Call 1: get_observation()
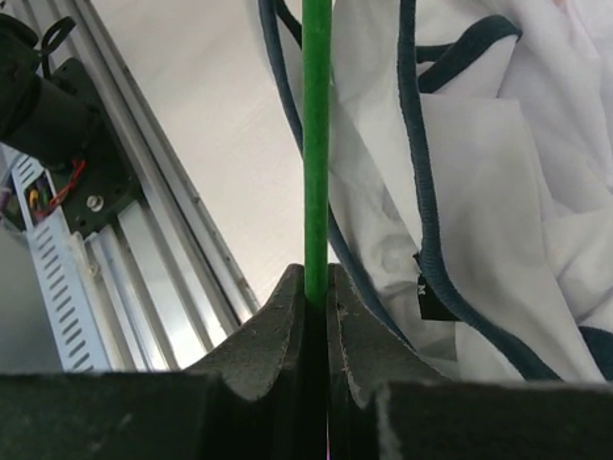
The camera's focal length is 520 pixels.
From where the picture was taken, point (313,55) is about 9.8 centimetres away.
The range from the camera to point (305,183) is 11.3 centimetres.
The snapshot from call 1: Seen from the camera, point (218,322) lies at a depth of 34.3 centimetres.
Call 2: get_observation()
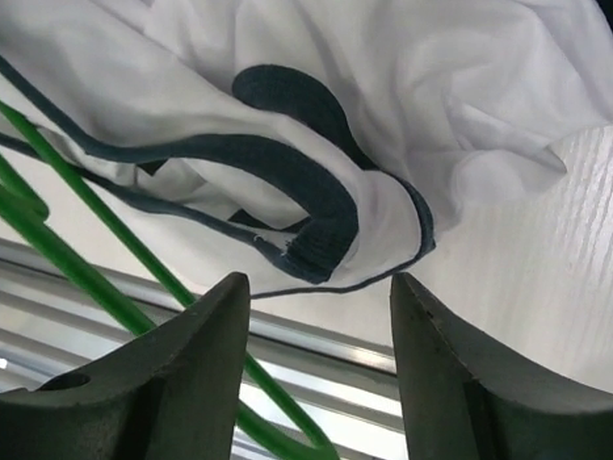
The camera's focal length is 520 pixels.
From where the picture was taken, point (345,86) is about 18.7 centimetres away.
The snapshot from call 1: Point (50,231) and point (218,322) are 20.2 centimetres apart.
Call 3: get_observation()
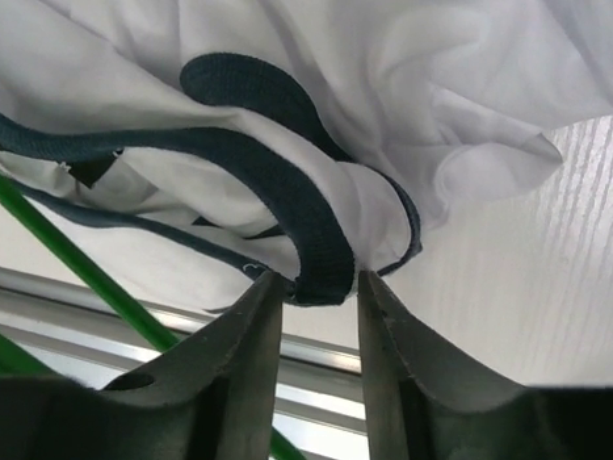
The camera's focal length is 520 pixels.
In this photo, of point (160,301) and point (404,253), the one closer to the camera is point (404,253).
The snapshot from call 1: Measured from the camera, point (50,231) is 44.9 centimetres away.
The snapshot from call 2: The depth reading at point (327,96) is 19.0 centimetres.
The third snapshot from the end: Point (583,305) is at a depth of 18.8 centimetres.
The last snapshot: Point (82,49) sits 16.6 centimetres from the camera.
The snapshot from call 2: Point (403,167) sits 21.3 centimetres from the camera.
